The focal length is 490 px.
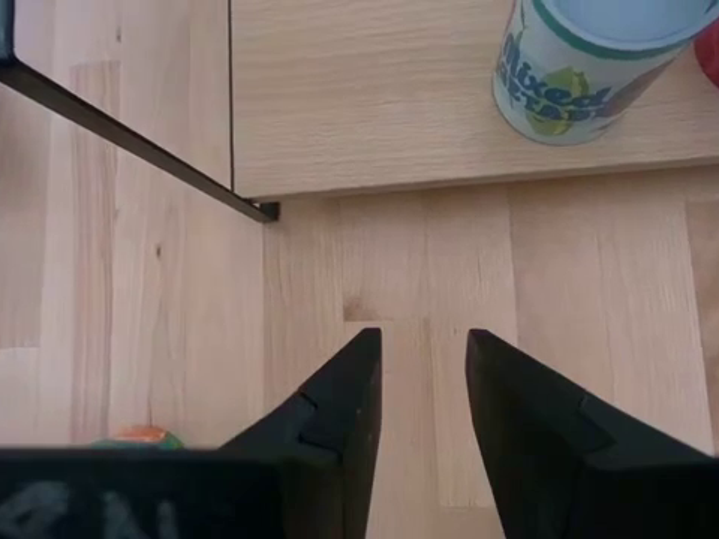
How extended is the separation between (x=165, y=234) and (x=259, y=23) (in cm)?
13.2

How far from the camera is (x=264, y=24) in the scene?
25.5 cm

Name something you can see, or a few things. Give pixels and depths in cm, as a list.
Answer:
- shelf (379, 113): 24.0 cm

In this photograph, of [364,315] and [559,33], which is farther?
[364,315]

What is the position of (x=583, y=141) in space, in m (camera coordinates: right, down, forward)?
(0.104, -0.060, 0.222)

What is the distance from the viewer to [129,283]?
29.5 cm

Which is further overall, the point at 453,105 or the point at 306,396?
the point at 453,105

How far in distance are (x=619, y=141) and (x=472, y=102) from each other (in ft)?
0.234

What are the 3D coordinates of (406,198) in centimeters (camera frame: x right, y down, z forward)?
(2.7, -4.1, 27.9)

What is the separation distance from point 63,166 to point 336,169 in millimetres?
191

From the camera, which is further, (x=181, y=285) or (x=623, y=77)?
(x=181, y=285)

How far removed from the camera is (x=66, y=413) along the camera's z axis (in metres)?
0.289

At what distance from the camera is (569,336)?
25.5cm

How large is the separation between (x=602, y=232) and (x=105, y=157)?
0.983 feet

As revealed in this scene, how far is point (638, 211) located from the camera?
25.9cm

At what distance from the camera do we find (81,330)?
29.5cm

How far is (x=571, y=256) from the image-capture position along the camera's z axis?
10.28 inches

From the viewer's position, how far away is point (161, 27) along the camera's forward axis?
316mm
